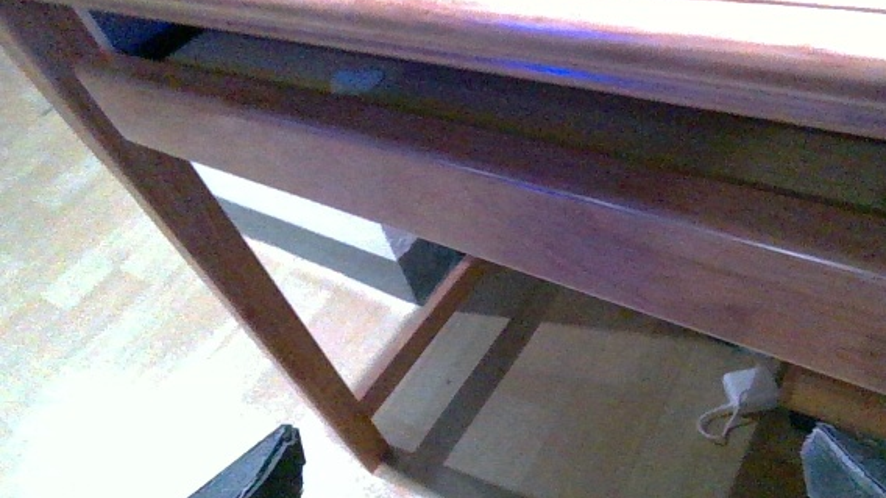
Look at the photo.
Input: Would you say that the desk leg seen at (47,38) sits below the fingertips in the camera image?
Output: no
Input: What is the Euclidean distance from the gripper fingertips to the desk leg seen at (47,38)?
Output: about 42.4 centimeters
